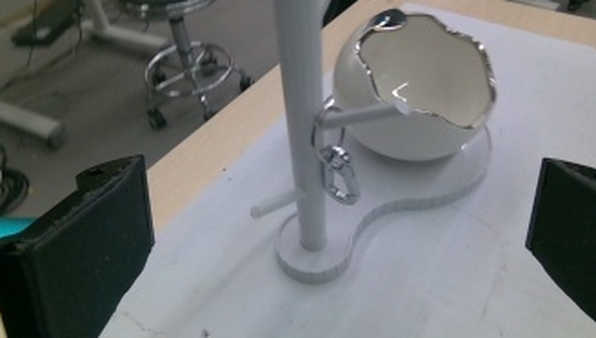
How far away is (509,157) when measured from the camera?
0.365m

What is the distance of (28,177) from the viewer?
1299 mm

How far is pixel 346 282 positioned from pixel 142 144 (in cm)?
123.0

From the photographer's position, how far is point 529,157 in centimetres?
36.4

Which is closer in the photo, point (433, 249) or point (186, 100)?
point (433, 249)

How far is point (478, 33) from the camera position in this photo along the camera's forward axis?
1.671ft

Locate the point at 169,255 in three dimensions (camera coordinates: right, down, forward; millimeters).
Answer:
(-102, 68, 317)

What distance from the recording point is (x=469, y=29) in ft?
1.688

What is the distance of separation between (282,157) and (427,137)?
14.2 cm

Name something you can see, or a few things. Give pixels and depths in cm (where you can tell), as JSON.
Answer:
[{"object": "white stand", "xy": [300, 97], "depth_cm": 19.3}, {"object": "small silver clasp", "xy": [338, 177]}]

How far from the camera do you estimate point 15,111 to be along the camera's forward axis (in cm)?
142.8

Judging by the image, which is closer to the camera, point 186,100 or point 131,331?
point 131,331

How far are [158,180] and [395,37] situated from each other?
265mm

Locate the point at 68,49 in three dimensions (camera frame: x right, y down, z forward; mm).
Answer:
(-1066, -552, 1798)

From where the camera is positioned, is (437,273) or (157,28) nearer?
(437,273)

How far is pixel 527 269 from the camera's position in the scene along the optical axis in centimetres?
29.2

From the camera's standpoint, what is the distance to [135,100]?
5.023 feet

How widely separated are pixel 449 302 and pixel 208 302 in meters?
0.172
